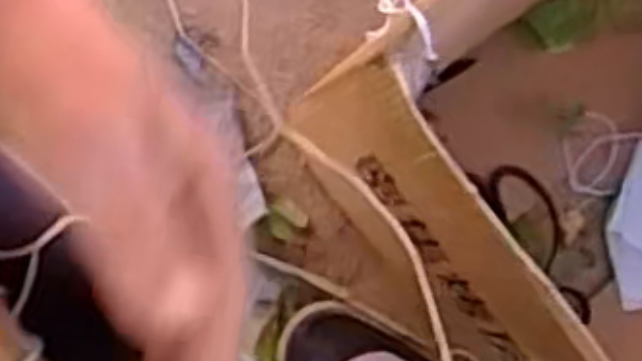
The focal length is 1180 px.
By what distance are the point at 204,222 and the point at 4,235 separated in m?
0.103

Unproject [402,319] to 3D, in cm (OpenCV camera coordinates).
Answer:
(6.0, 10.3, 88.0)

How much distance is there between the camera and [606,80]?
97.8cm

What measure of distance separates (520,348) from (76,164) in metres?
0.542

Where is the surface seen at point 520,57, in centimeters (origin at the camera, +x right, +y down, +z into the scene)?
(16.0, -9.9, 95.9)

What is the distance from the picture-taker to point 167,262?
0.297 m

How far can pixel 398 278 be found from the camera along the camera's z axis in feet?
2.923

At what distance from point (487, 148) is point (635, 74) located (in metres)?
0.145

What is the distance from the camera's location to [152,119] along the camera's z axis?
0.301 m

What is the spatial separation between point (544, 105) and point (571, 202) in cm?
8.0

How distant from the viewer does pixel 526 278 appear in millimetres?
709

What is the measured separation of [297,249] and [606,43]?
1.024ft

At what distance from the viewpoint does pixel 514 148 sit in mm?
941

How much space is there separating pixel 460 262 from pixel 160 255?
1.609ft

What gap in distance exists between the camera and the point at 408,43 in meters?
0.696

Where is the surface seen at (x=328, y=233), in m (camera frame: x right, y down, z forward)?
(0.006, 0.041, 0.894)

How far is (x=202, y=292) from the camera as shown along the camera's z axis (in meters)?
0.299

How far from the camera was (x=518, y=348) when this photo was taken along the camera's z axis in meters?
0.787
